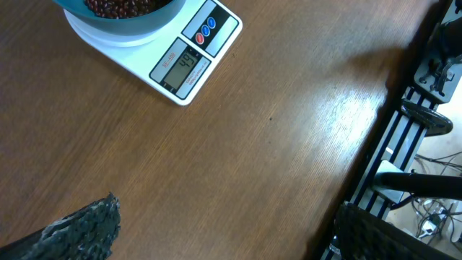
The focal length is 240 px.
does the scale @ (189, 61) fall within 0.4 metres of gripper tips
yes
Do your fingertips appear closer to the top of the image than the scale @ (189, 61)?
no
